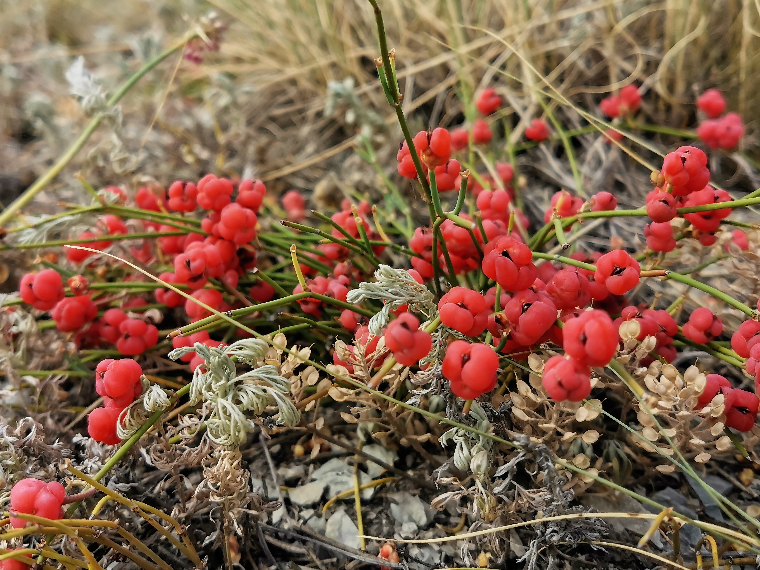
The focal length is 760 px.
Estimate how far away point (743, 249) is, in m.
0.147
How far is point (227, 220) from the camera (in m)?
0.149
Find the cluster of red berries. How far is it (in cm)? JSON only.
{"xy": [114, 397], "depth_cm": 13.0}
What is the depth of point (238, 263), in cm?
15.8
